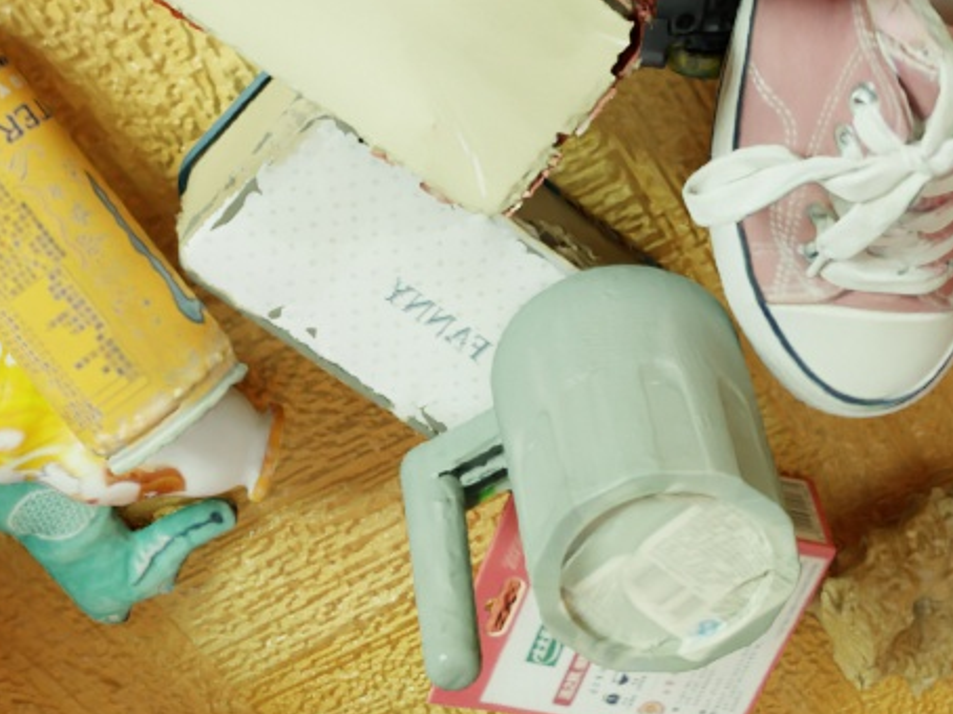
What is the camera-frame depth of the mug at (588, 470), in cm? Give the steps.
Edges: (623, 263), (620, 671)
True span parallel to the image plane ~ 12.6 cm
Span in pixels = sqrt((623 - 620)**2 + (671 - 263)**2) = 408 px
Focal length ~ 1930 px
Depth = focal length * true span / span in pixels = 1930 * 12.6 / 408 = 59.6 cm
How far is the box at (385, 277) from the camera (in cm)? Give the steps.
Edges: (178, 173), (646, 258)
True span parallel to the image plane ~ 15.9 cm
Span in pixels = sqrt((646 - 178)**2 + (258 - 173)**2) = 476 px
Depth = focal length * true span / span in pixels = 1930 * 15.9 / 476 = 64.5 cm
